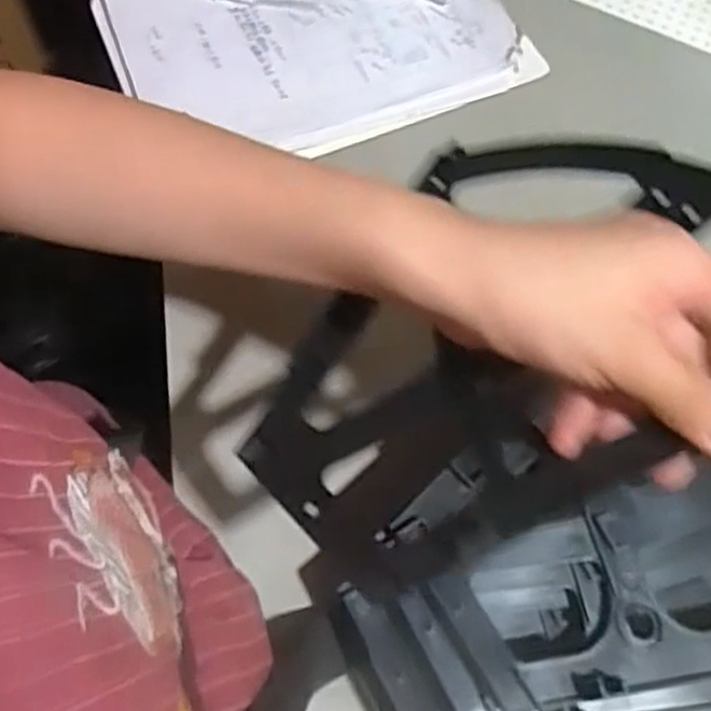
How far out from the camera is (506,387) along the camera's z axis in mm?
367

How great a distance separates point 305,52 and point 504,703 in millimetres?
464

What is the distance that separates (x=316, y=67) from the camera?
2.035 ft

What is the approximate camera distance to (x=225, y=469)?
527mm

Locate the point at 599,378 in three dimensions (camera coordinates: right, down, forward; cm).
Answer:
(8.6, 0.5, 31.4)

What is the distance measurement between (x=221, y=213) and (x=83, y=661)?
0.167 meters

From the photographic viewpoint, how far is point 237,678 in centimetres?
39.5

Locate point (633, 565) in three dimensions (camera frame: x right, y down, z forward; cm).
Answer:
(13.5, 9.8, 45.7)

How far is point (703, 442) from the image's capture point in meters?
0.325

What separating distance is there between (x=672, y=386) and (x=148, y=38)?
510mm

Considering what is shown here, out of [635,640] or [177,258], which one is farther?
[635,640]

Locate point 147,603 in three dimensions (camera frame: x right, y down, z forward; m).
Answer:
(-0.079, 0.088, 0.315)

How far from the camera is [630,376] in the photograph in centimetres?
31.2

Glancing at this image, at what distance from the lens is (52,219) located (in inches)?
13.76

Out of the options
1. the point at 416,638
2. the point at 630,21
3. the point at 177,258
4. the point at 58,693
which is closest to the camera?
the point at 58,693

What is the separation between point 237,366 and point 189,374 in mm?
33

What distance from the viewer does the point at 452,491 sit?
1.161ft

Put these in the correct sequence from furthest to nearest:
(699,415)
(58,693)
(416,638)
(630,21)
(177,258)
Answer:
(630,21) > (416,638) > (177,258) > (699,415) > (58,693)

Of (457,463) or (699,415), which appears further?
(457,463)

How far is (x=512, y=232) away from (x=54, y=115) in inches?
8.17

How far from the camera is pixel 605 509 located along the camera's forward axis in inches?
18.10

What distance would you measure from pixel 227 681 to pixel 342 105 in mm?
411

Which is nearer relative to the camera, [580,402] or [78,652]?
[78,652]
